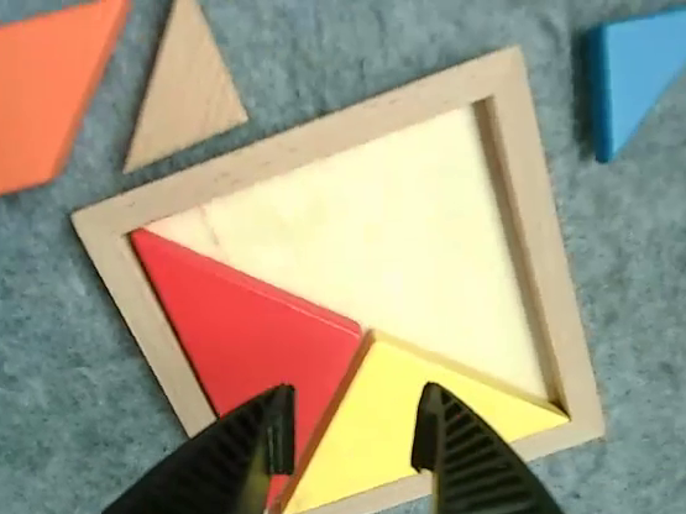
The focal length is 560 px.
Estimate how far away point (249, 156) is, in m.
0.140
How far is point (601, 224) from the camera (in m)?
0.162
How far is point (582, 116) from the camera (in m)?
0.152
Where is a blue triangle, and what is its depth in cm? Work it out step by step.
Pixel: (647, 63)
Edge pixels: (588, 30), (665, 88)
Size in pixels = √((665 - 588)² + (88 - 30)²) = 96 px
True size ≈ 2.5 cm
Depth = focal length × true size / size in pixels = 560 × 2.5 / 96 = 14.6 cm
